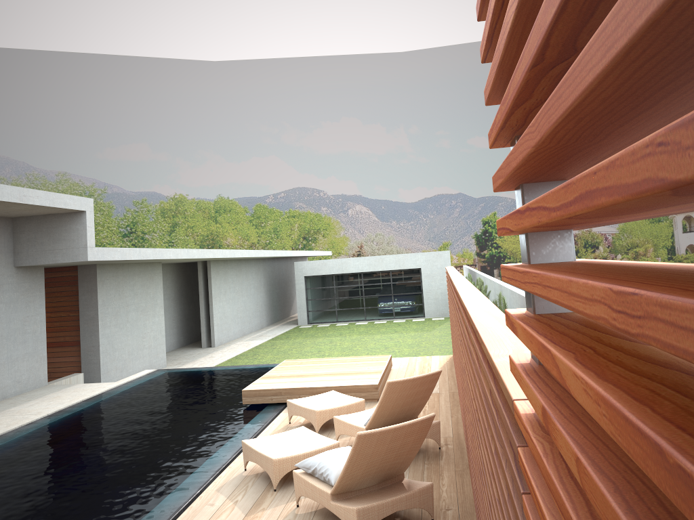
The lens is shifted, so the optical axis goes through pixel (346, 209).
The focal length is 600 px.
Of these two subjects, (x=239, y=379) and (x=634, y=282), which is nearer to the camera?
(x=634, y=282)

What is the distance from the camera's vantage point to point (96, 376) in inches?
538

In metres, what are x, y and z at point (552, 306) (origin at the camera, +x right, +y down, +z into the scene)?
(0.35, 0.16, 1.02)

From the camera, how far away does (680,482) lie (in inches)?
12.5

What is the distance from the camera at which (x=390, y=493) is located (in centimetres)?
451

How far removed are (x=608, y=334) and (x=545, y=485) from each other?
337mm

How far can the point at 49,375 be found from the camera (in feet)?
46.2

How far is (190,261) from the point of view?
2054 centimetres

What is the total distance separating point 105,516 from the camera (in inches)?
202

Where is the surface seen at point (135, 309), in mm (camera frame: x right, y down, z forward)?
(-5445, 2564, 15447)

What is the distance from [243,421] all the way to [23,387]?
223 inches

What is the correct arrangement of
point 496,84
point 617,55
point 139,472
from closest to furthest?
point 617,55 → point 496,84 → point 139,472

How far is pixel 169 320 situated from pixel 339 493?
56.5 ft

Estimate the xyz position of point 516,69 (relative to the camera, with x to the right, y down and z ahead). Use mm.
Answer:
(212, -176, 750)

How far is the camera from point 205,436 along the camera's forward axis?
736 cm

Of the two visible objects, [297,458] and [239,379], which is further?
[239,379]

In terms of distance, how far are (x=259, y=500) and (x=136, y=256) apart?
27.9 feet

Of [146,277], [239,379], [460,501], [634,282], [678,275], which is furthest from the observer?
[146,277]

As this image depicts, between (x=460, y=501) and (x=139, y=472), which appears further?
(x=139, y=472)

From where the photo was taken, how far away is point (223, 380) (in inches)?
432

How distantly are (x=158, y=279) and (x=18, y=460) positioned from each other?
10.1m

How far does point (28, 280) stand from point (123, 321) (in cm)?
362

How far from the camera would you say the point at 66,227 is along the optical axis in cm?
1104
